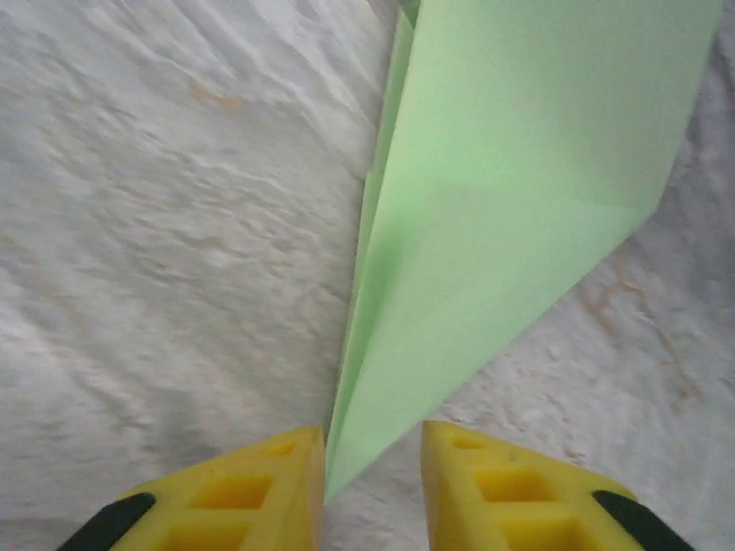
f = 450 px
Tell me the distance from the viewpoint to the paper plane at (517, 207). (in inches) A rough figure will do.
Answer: Close to 5 in.
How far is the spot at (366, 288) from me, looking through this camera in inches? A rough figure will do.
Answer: Estimated at 5 in.
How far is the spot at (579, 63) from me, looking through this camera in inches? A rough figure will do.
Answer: Maybe 5 in.
